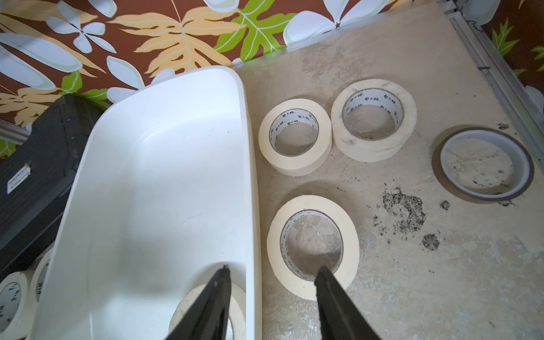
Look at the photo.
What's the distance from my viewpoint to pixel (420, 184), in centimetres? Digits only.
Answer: 26.2
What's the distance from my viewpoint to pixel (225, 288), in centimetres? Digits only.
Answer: 8.9
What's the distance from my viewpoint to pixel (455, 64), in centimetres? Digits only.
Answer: 30.0
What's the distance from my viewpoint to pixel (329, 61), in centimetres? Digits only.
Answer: 37.2
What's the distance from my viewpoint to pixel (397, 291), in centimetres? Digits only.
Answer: 23.4
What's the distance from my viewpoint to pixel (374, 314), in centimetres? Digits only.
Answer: 23.4
